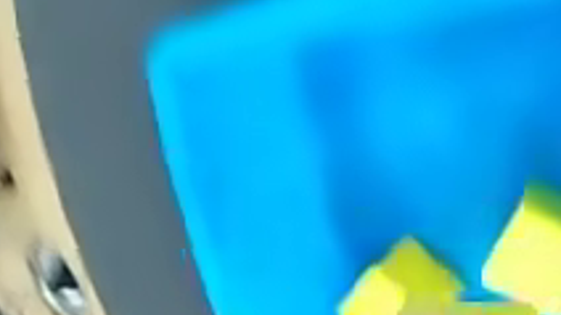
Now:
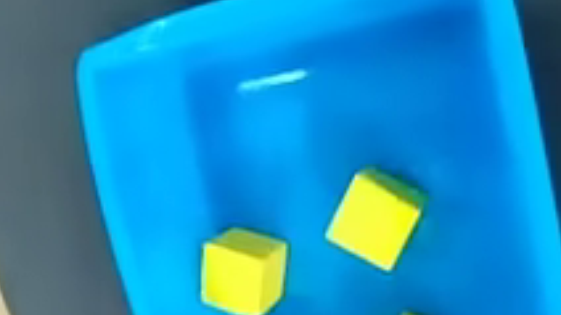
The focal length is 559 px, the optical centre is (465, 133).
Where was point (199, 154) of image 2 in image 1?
[322, 158]
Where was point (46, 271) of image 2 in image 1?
[143, 268]
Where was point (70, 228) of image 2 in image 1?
[169, 227]
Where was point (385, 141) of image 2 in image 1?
[558, 157]
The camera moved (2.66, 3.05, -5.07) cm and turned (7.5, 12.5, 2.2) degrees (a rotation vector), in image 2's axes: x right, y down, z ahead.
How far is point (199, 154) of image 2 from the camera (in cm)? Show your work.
In image 1: (322, 158)
Lens distortion: too large to triangulate
Estimated depth ≈ 25.1 cm
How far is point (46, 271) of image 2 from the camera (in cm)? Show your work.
In image 1: (143, 268)
Lens distortion: too large to triangulate
Estimated depth ≈ 25.9 cm
